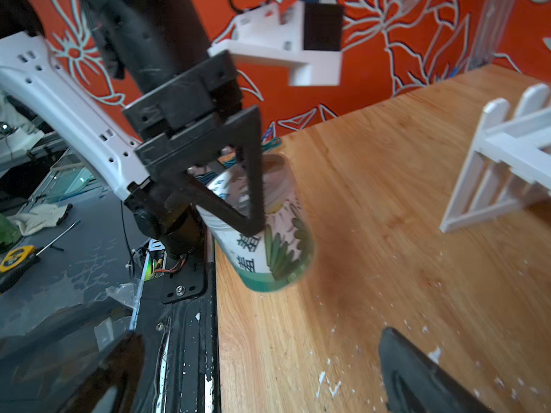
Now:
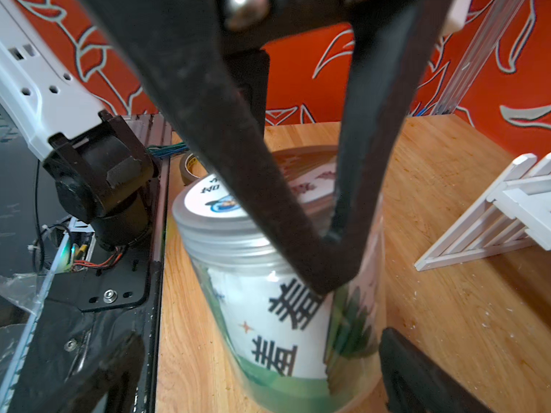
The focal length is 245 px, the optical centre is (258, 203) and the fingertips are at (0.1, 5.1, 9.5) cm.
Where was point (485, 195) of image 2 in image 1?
[472, 147]
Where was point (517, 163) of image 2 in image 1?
[487, 110]
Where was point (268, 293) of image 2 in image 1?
[236, 238]
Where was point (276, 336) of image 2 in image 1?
[249, 255]
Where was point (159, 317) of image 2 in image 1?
[216, 301]
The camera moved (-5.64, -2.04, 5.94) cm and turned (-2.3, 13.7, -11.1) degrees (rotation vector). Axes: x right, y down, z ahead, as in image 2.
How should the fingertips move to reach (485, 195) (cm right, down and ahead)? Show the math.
Match in image 1: (472, 147)
Lens distortion: small
With the camera's turn undone = (472, 147) rotated by (2.3, -13.7, 11.1) degrees = (393, 177)
Disparity in x = 393 − 485 = -92 px
Pixels from centre = 393 − 258 = 135 px
Depth = (focal length × move right − pixels from centre × move ahead) / disparity = (245 × (-5.64) − 135 × 5.94) / (-92) = (-1381.8 − 801.9) / (-92) = -2183.7 / (-92) = 23.7 cm
Right of the camera = (x − centre x) × depth / focal length = (485 − 258) × 23.7 / 245 = 22.0 cm
Down from the camera = (y − centre y) × depth / focal length = (195 − 203) × 23.7 / 245 = -0.8 cm
Offset = (right, down, depth) − fingertips = (22.0, -0.8, 23.7) − (0.1, 5.1, 9.5) = (21.9, -5.9, 14.2) cm
Is that point where the fingertips would close? no
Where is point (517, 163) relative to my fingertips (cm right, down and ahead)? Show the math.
Match in image 1: (487, 110)
Lens distortion: small
With the camera's turn undone = (487, 110) rotated by (2.3, -13.7, 11.1) degrees = (409, 149)
Disparity in x = 409 − 517 = -108 px
Pixels from centre = 409 − 258 = 151 px
Depth = (focal length × move right − pixels from centre × move ahead) / disparity = (245 × (-5.64) − 151 × 5.94) / (-108) = (-1381.8 − 896.94) / (-108) = -2278.74 / (-108) = 21.1 cm
Right of the camera ≈ 22.3 cm
Down from the camera ≈ -3.2 cm
Offset = (right, down, depth) − fingertips = (22.3, -3.2, 21.1) − (0.1, 5.1, 9.5) = (22.2, -8.3, 11.6) cm
Is that point where the fingertips would close? no
